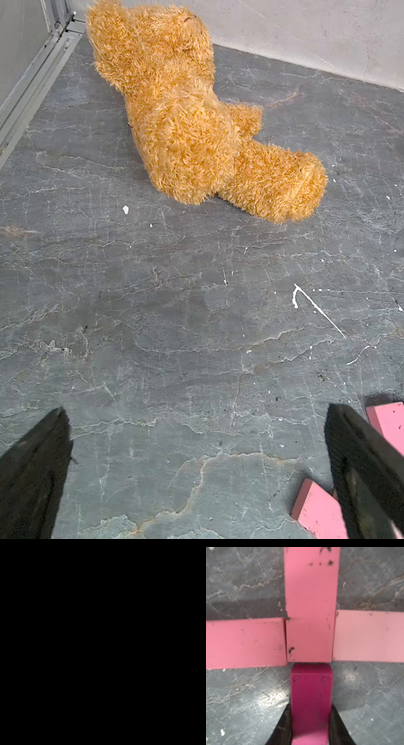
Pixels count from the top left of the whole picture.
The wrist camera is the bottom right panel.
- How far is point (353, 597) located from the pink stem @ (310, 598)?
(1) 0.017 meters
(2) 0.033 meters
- 2
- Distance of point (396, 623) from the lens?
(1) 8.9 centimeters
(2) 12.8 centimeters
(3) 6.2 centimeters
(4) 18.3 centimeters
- 3
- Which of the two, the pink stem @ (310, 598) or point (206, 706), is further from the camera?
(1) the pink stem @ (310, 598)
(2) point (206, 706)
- 2
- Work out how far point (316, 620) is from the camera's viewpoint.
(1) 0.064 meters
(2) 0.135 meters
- 1
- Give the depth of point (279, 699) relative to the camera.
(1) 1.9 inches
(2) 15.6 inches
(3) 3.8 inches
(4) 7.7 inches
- 3
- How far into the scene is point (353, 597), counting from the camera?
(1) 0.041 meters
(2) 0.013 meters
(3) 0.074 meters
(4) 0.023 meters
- 3
